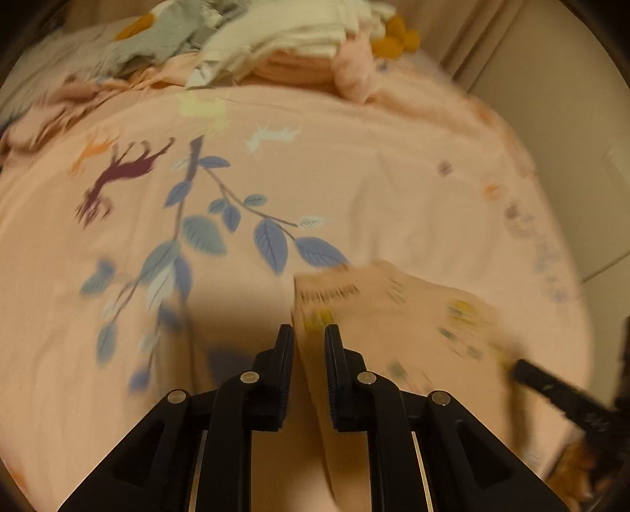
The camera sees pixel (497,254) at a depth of 10.1 inches.
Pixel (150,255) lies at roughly 5.7 inches from the camera.
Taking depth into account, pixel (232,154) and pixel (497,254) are 13.4 inches apart.
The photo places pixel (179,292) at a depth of 5.5 inches.
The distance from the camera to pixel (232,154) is 8.1 inches.
